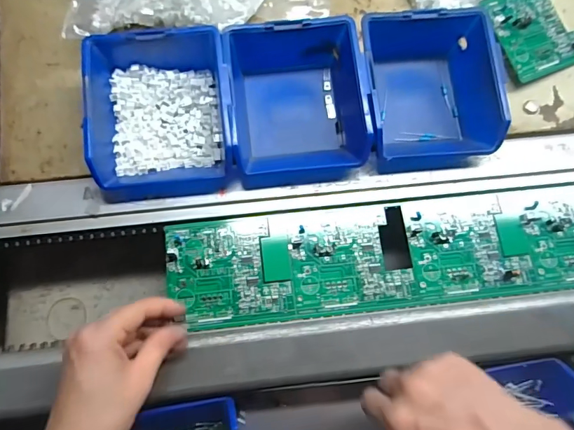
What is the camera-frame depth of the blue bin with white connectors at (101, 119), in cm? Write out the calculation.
Opposite edges: (157, 29), (157, 198)
True size parallel to the image plane ≈ 14.8 cm
Apparent size = 198 − 29 = 169 px
Focal length ≈ 430 px
Distance = focal length × true size ÷ apparent size = 430 × 14.8 ÷ 169 = 37.7 cm
